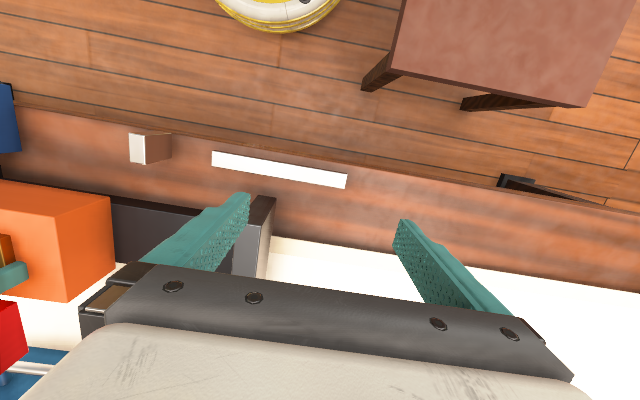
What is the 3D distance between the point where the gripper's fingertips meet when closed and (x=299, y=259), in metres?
0.237

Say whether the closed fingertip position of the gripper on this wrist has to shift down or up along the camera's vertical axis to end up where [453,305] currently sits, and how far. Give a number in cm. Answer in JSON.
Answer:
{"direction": "down", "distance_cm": 3.1}

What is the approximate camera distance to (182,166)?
0.370 m

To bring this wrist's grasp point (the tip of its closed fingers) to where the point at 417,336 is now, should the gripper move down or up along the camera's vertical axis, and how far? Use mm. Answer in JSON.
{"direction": "down", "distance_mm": 19}

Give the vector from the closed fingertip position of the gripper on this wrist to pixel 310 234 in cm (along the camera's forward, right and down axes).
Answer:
(22.0, -1.8, 4.1)

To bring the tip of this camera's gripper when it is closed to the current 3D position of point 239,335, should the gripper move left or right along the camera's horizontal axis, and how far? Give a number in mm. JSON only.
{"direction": "left", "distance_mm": 21}

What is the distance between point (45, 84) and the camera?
1035mm

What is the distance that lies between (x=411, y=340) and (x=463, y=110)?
124.1 cm

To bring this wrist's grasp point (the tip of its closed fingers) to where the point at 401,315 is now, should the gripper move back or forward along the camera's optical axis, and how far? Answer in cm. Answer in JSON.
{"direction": "back", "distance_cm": 11.7}

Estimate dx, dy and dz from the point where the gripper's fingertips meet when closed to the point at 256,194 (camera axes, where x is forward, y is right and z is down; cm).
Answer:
(19.9, -10.1, -2.4)

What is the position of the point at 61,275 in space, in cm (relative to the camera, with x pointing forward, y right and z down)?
(29.9, -31.3, 9.1)

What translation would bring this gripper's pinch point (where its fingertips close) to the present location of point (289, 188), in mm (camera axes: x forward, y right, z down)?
(196, -50, -33)

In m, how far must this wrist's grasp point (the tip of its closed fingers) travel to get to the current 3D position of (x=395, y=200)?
0.234

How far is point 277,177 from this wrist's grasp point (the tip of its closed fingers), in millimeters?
199

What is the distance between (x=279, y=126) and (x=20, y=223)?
89.9cm

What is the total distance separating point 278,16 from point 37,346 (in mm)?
1013

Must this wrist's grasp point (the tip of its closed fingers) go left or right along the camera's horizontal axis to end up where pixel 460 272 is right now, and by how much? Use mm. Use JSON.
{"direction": "right", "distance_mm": 65}

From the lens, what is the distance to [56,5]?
0.952 m

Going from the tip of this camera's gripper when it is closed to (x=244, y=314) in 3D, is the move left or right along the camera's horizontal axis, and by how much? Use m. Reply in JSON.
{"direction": "left", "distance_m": 0.021}

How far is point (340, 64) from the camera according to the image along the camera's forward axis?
1018 mm
